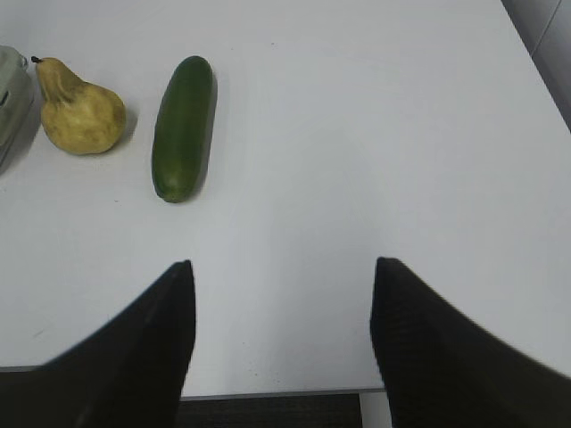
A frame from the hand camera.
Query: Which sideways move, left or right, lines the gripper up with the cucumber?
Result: left
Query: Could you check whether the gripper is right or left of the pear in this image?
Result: right
